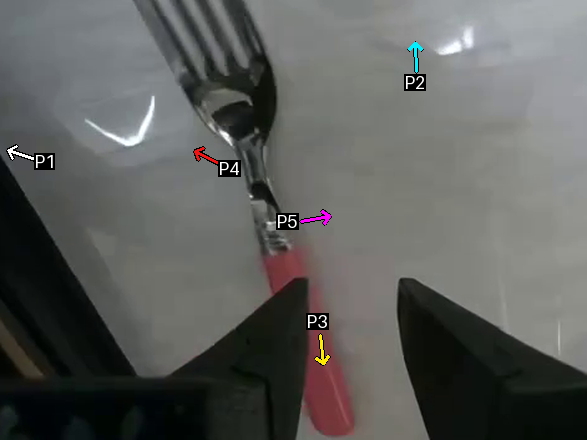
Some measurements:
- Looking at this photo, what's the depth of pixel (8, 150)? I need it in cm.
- Roughly 12 centimeters.
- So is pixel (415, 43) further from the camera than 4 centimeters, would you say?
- Yes.
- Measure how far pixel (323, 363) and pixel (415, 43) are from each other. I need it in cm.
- Roughly 10 centimeters.
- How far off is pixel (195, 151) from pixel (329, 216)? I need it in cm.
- Roughly 4 centimeters.
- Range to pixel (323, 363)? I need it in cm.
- Roughly 14 centimeters.
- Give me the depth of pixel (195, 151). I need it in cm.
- Roughly 12 centimeters.
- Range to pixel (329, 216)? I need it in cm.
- Roughly 12 centimeters.
